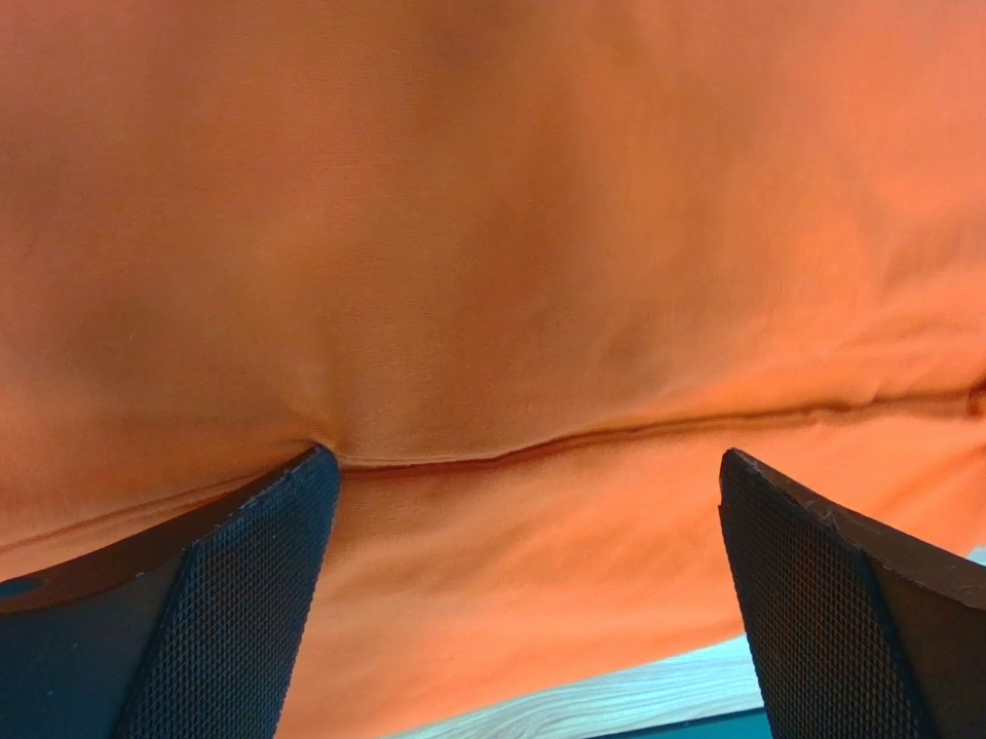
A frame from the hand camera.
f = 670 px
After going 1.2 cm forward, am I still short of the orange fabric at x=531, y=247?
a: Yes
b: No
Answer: a: Yes
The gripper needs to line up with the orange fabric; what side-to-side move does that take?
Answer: 0.1 cm right
